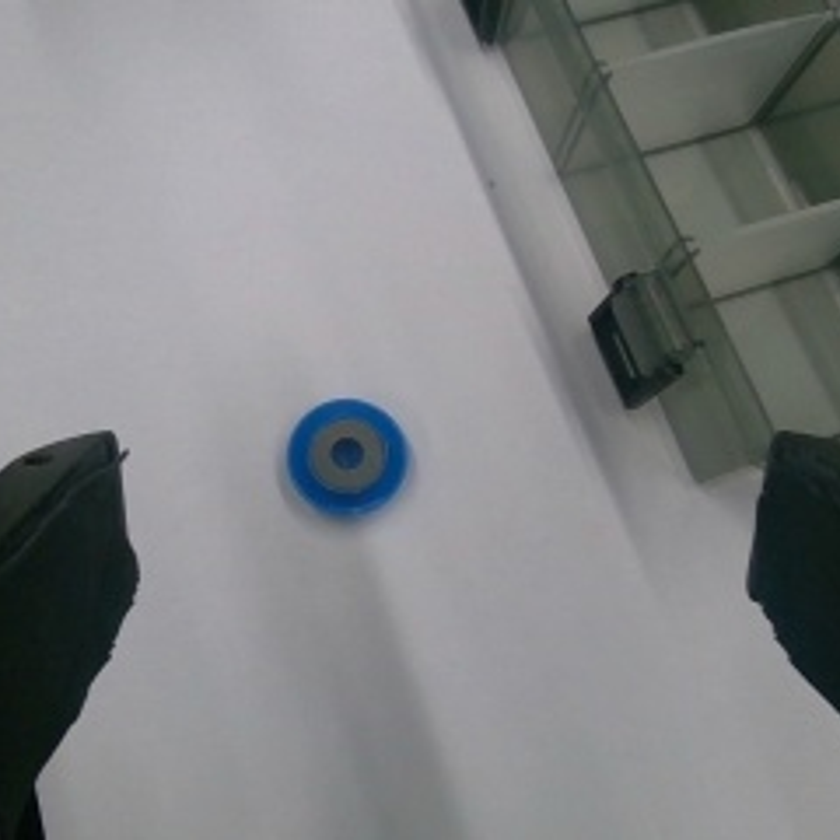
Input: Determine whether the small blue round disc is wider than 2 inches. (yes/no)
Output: No.
